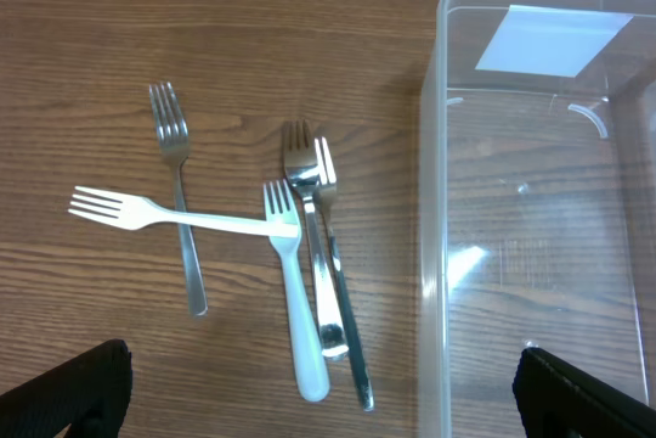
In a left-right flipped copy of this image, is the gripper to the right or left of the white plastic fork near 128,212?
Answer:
Left
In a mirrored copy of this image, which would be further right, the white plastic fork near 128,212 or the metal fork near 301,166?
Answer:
The white plastic fork
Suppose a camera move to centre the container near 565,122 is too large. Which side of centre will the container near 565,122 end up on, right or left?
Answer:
Left
